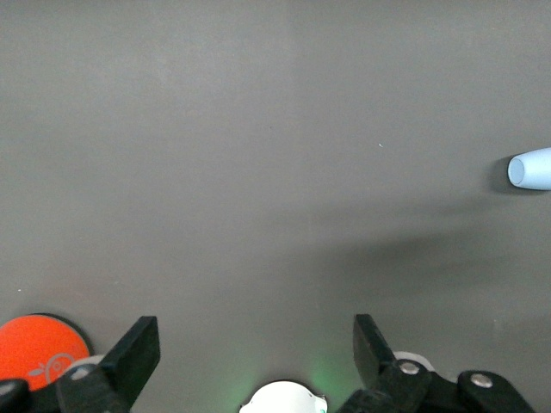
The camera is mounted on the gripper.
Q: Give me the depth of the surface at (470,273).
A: 64.7 centimeters
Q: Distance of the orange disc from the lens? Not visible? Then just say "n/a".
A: 58.8 centimeters
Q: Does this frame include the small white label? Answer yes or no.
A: No
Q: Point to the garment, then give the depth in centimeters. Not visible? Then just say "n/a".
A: n/a
